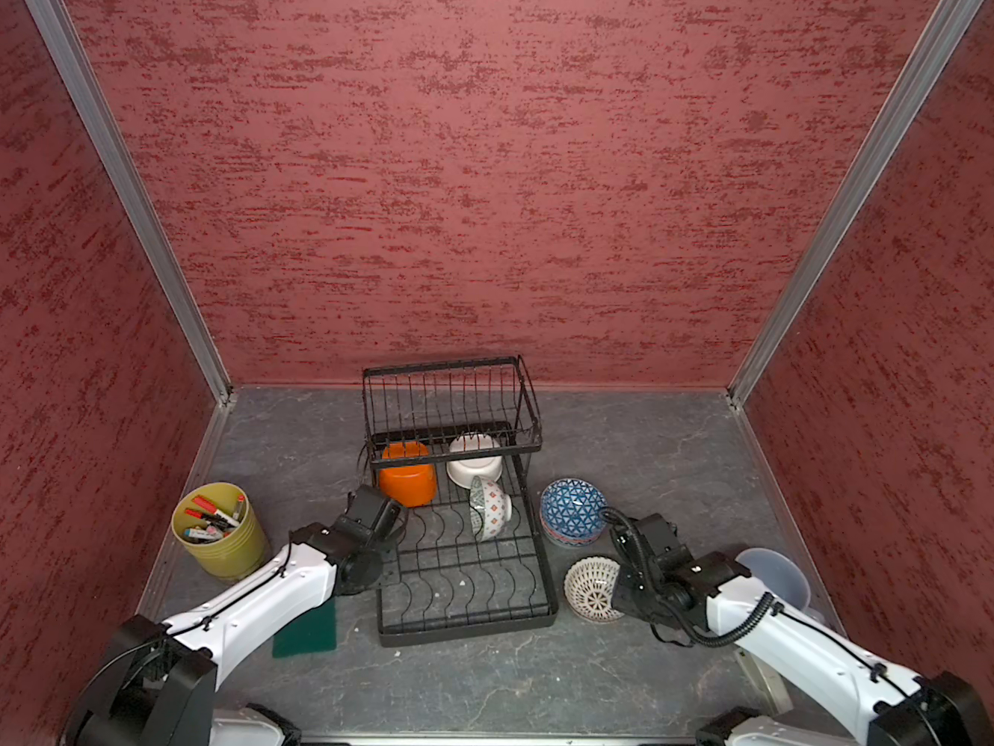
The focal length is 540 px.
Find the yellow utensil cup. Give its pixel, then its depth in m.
(217, 521), 0.902 m
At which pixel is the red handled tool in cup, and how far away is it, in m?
(214, 523), 0.906 m
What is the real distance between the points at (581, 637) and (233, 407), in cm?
88.2
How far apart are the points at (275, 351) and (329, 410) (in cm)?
17.4
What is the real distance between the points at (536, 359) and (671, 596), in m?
0.692
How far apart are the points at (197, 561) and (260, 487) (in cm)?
22.4
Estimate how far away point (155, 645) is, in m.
0.463
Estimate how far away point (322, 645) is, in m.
0.862
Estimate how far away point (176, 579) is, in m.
0.947
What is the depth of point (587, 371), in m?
1.238
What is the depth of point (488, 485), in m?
0.929
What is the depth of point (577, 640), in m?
0.880
